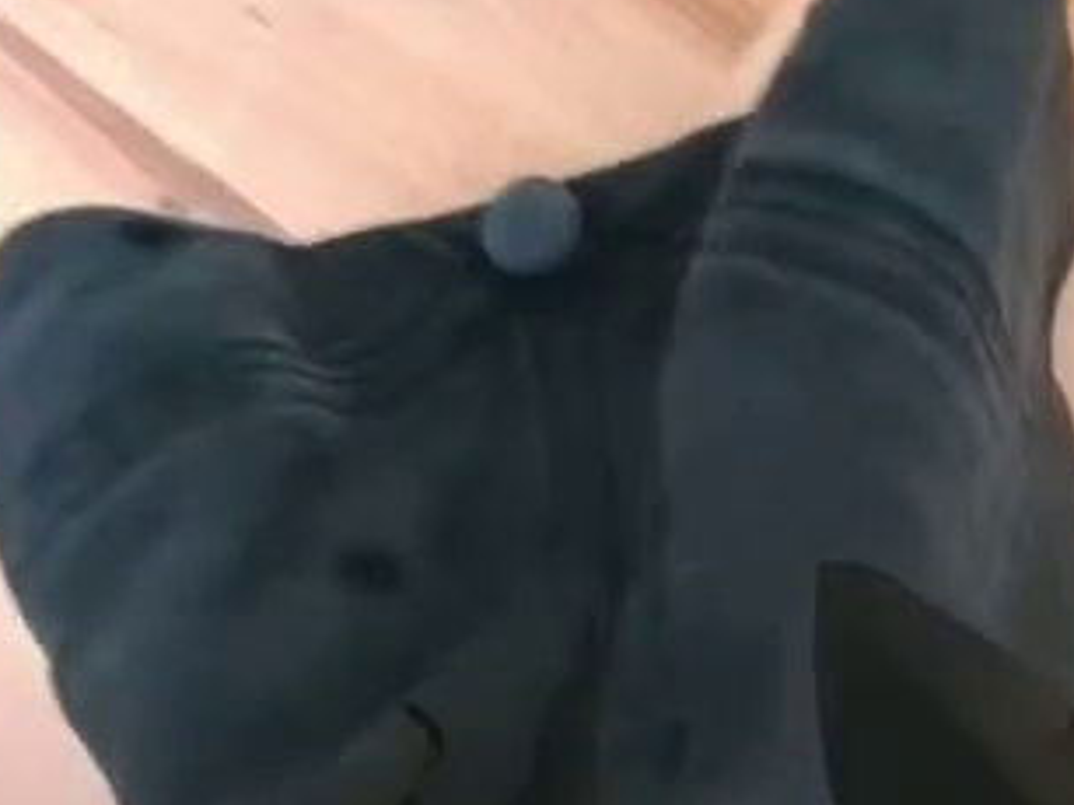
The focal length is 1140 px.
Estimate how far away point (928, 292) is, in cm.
12.5
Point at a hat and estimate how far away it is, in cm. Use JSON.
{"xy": [390, 446], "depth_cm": 18.1}
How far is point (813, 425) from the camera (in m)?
0.12
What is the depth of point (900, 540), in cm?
12.3
